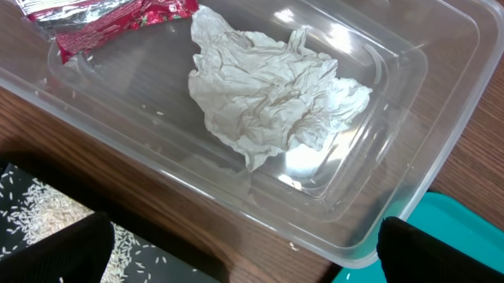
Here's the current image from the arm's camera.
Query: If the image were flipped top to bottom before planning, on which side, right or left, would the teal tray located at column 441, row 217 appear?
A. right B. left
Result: A
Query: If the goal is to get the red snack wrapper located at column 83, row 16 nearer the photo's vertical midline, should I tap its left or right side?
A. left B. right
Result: A
